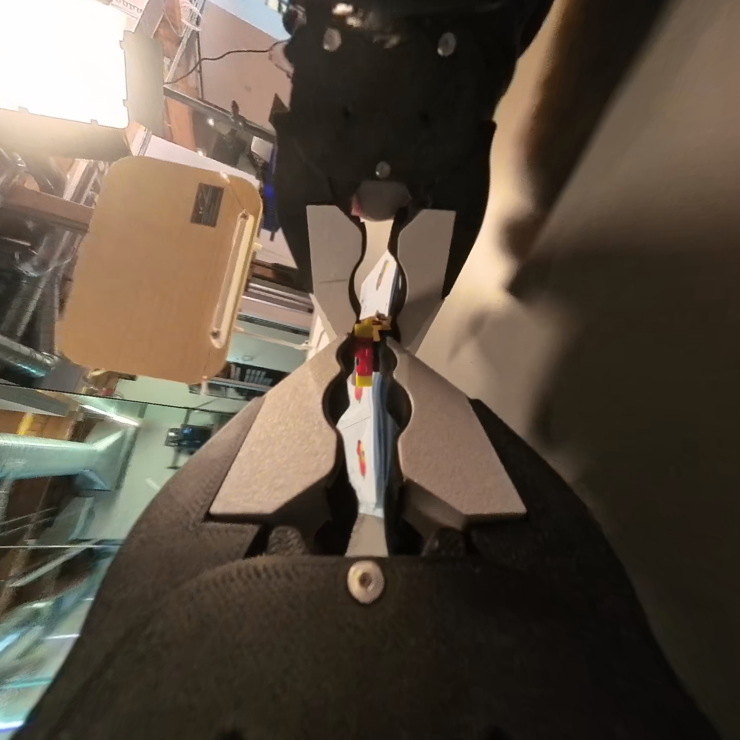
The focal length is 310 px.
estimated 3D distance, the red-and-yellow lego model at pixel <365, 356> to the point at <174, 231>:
499 mm
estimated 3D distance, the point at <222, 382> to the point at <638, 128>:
4245 mm
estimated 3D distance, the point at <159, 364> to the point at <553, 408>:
510 mm
